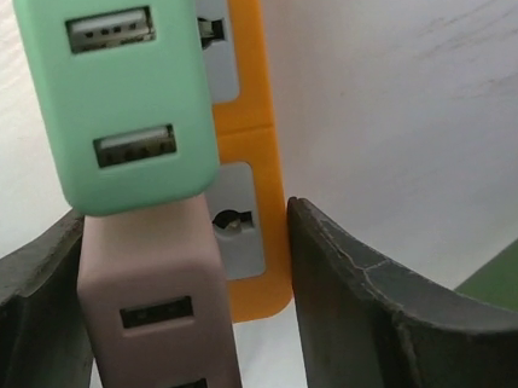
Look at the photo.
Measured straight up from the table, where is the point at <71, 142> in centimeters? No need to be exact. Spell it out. eight centimetres
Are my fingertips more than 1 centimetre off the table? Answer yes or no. yes
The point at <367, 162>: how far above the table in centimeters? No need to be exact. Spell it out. zero centimetres
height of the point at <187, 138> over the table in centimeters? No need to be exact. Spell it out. eight centimetres
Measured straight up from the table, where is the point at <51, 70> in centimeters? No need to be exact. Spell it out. eight centimetres
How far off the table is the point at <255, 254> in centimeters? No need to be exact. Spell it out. four centimetres
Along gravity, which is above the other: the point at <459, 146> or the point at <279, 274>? the point at <279, 274>
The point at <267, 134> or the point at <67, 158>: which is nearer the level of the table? the point at <267, 134>
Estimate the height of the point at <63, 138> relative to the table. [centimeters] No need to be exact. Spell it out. eight centimetres
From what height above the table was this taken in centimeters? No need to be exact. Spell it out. sixteen centimetres
